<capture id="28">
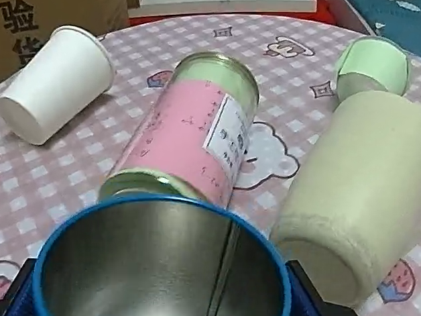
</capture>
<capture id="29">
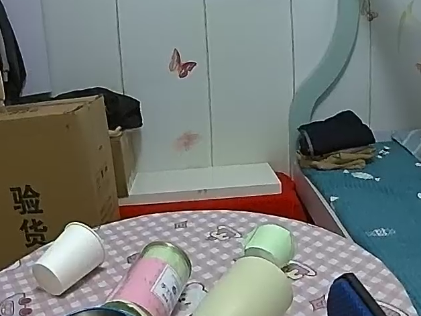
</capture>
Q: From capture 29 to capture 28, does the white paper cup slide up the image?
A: yes
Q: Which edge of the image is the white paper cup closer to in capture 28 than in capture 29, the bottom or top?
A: top
